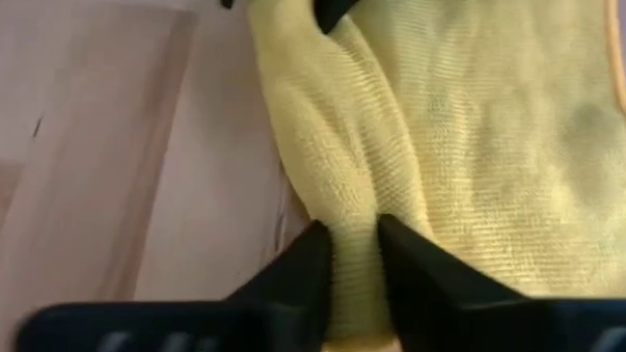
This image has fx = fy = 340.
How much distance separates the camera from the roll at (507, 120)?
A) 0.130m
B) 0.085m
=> A
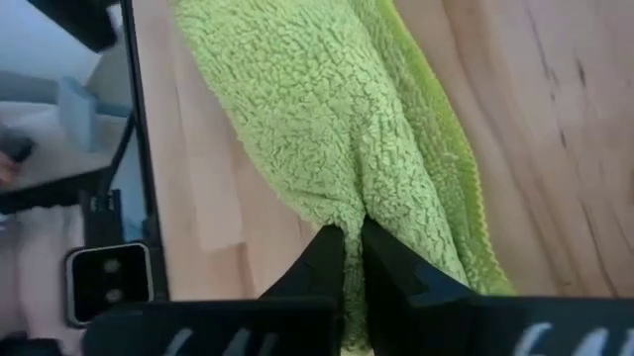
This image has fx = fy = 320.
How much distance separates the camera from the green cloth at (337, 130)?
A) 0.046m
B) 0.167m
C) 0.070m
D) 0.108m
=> D
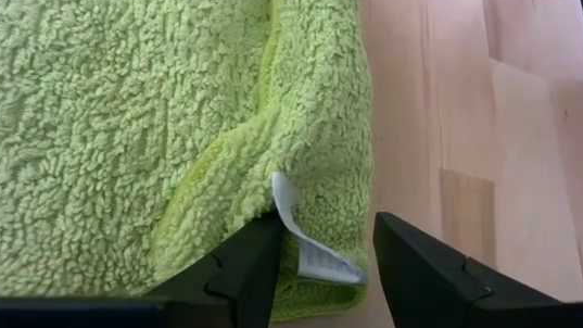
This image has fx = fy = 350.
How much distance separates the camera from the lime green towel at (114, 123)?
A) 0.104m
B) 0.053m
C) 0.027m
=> A
